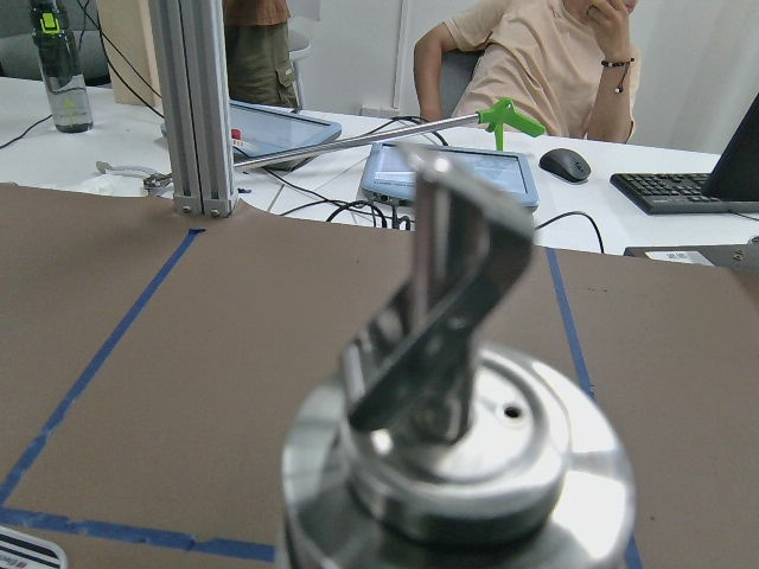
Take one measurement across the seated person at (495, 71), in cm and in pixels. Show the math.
Physical size ≈ 62.0 cm
Edges: (414, 71), (638, 71)
Size in the image = 638 − 414 = 224 px
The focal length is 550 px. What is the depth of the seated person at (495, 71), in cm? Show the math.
Distance = focal length × physical size / size in the image = 550 × 62.0 / 224 = 152.2 cm
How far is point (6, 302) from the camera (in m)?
0.490
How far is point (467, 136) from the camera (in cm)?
116.3
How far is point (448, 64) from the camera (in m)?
1.639
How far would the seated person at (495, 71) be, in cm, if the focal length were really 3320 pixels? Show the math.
Distance = focal length × physical size / size in the image = 3320 × 62.0 / 224 = 918.9 cm
